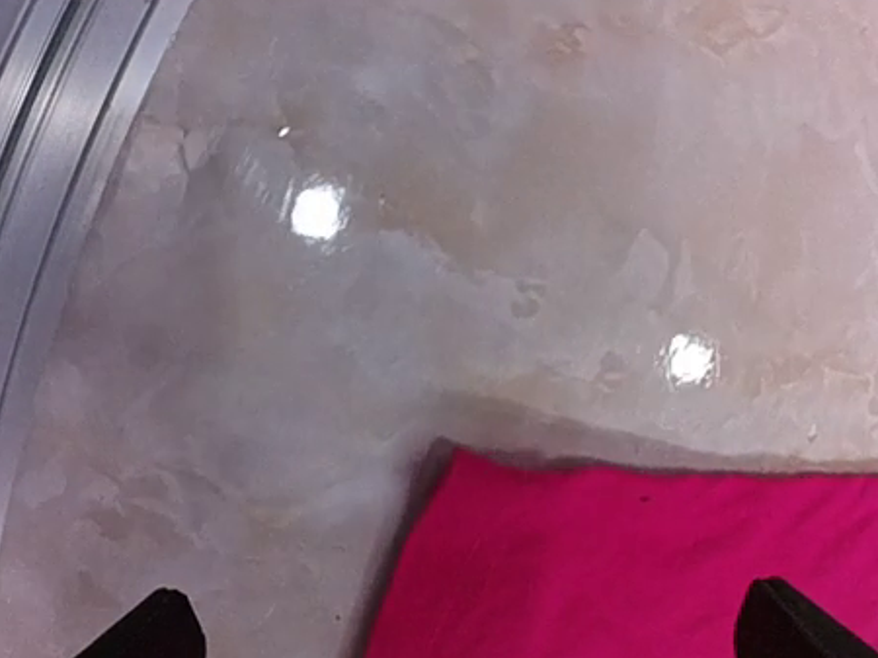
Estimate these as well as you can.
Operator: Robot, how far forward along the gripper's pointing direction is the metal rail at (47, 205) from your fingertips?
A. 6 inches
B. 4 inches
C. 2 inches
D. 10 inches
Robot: C
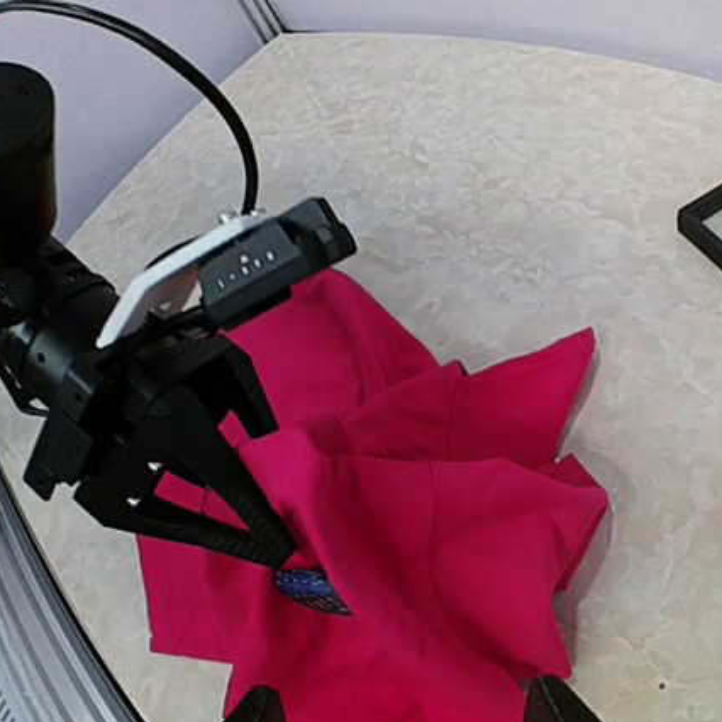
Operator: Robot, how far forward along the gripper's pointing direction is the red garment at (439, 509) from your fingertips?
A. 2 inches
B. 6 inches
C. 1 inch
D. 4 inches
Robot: B
